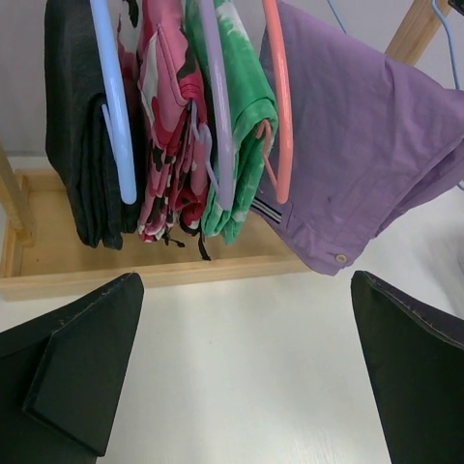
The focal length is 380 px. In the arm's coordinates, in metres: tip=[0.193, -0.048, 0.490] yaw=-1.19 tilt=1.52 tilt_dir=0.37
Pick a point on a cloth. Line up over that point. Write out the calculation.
Cloth: at (387, 139)
Going straight down, the gripper lands at: (178, 448)
Gap right in the picture ≈ 0.167 m
Gap up in the picture ≈ 0.239 m
Picture right, in the arm's axes = (cos(yaw), sin(yaw)) = (cos(-1.19), sin(-1.19)) = (0.372, -0.928)
Picture up, in the arm's axes = (-sin(yaw), cos(yaw)) = (0.928, 0.372)
Move = gap right × picture right + gap up × picture up = 0.167 × (0.372, -0.928) + 0.239 × (0.928, 0.372) = (0.284, -0.066) m
New position = tip + move = (0.193, -0.048) + (0.284, -0.066) = (0.477, -0.114) m
Length of the move = √(0.284² + (-0.066)²) = 0.292 m
Lined up before the move (within 0.02 m)? 0.292 ≥ 0.02, so no
